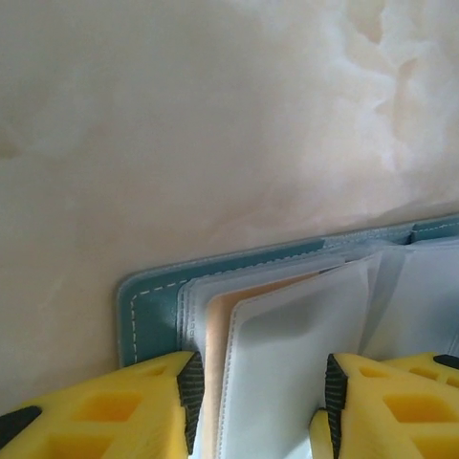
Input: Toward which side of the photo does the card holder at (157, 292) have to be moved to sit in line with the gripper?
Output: right
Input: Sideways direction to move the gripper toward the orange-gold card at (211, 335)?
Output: left
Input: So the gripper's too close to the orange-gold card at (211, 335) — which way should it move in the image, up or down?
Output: down
